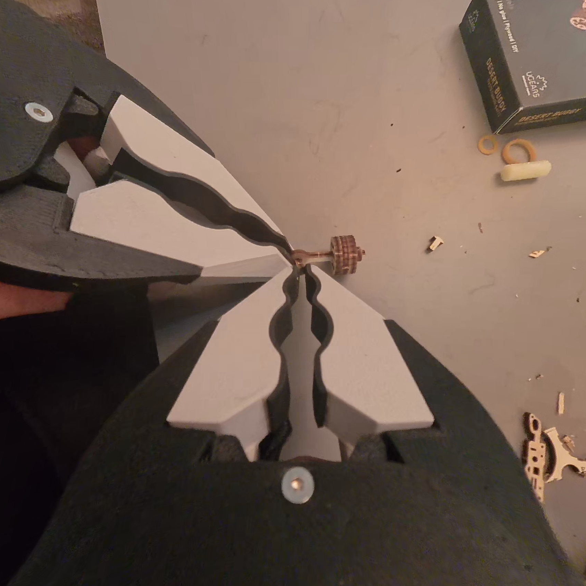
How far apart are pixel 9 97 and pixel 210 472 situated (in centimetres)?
10.9

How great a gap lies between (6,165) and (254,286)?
0.110 meters

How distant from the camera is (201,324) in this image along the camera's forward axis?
162 mm

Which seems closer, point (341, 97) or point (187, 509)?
point (187, 509)

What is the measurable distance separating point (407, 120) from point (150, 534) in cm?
23.1

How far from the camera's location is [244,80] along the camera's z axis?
191 mm

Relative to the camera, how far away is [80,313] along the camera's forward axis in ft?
0.530

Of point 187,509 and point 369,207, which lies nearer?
point 187,509

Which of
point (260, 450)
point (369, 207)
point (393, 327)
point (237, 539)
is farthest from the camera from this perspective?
point (369, 207)

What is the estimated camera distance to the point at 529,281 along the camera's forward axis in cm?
16.5

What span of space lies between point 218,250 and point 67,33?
88mm

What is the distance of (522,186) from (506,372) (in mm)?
119

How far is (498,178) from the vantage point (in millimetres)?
177

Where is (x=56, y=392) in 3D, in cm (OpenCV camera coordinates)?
(-12.7, 5.4, 15.4)

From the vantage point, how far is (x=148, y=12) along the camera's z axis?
7.88 inches

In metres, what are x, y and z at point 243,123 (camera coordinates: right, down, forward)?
(-0.032, -0.112, 0.185)

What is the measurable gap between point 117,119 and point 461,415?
0.143 metres

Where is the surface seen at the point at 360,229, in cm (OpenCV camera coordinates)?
(4.3, -3.9, 17.2)

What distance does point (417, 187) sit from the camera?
0.176 meters

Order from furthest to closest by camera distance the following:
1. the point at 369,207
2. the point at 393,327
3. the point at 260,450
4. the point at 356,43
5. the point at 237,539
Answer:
the point at 356,43 → the point at 369,207 → the point at 260,450 → the point at 393,327 → the point at 237,539

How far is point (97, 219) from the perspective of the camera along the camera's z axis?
0.087 meters

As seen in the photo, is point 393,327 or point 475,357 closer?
point 393,327

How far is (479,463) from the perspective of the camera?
0.055 m
